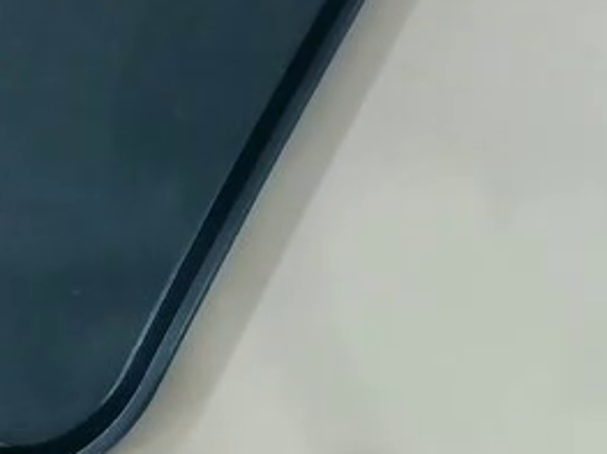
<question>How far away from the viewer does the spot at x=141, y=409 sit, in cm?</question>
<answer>24.0 centimeters.</answer>
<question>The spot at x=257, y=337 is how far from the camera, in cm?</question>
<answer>25.6 centimeters.</answer>
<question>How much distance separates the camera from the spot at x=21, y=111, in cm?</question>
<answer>28.1 centimeters.</answer>
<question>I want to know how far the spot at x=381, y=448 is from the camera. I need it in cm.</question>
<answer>24.3 centimeters.</answer>
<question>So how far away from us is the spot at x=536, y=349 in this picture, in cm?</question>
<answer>24.7 centimeters.</answer>
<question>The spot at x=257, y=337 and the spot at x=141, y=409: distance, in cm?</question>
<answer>4.2 centimeters.</answer>
